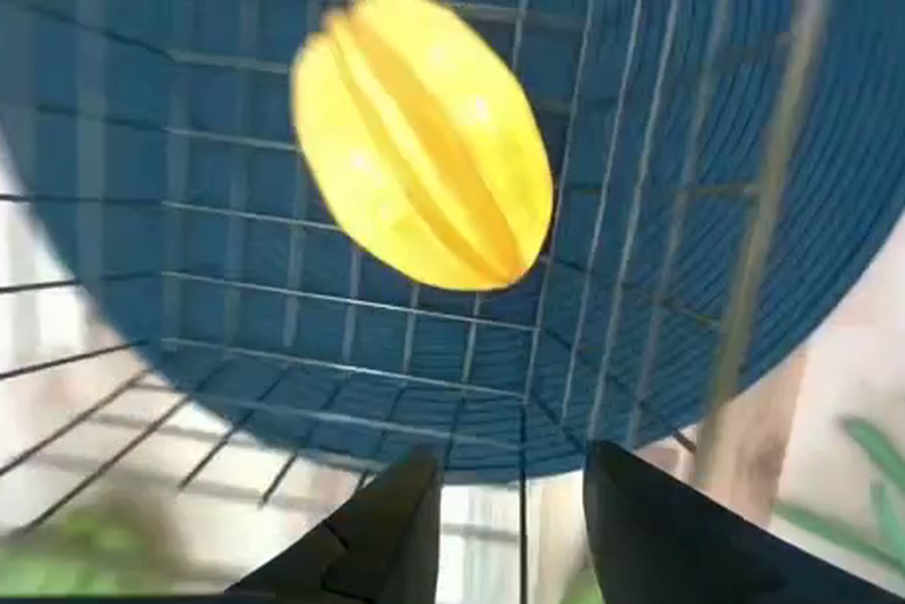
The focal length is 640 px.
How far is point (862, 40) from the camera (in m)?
0.229
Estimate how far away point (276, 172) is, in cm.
26.0
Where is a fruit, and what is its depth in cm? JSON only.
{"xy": [427, 136], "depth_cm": 19.0}
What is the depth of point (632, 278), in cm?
25.6
